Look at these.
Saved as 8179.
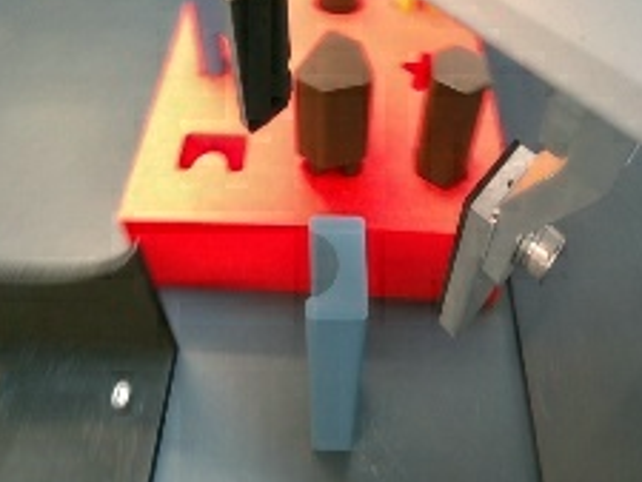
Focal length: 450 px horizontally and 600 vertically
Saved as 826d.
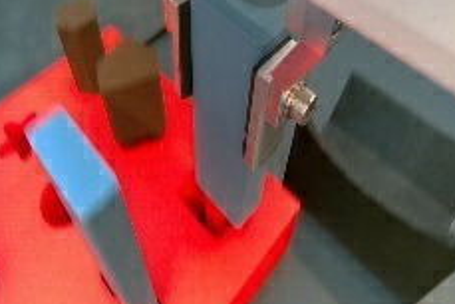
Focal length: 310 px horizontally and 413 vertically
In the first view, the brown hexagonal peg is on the right.
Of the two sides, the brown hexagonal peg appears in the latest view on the left.
